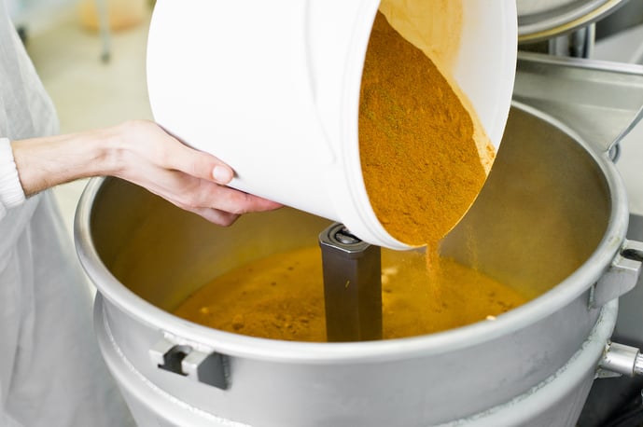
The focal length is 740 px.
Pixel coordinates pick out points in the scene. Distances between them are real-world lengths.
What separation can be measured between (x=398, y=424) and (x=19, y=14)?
3.50 meters

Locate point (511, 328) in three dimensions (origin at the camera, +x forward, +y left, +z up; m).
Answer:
(0.71, -0.18, -0.11)

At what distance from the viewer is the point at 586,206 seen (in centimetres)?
109

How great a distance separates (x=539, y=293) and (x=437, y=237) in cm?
44

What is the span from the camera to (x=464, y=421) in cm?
78

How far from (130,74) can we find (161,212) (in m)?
2.61

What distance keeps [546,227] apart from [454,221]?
1.11ft

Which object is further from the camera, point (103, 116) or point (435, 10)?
point (103, 116)

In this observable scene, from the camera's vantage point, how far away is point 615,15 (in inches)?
58.1

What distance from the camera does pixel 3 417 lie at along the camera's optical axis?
1.15m

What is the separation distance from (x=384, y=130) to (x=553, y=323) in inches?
11.1

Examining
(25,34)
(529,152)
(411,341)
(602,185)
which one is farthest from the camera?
(25,34)

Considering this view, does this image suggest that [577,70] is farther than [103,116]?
No

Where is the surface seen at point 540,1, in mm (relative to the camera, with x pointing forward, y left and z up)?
(1207, -360, 349)

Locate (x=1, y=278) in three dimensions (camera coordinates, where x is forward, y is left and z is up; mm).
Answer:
(1098, 478, -97)

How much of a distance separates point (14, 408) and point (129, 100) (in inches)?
89.5

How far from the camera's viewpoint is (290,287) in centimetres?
133

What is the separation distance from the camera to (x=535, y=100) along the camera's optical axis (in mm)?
1226

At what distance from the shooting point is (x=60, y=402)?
128cm

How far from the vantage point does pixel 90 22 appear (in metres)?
4.10

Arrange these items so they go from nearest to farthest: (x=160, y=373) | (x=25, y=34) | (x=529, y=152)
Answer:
(x=160, y=373)
(x=529, y=152)
(x=25, y=34)

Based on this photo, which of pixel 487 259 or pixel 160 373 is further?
pixel 487 259

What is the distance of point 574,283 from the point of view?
29.8 inches
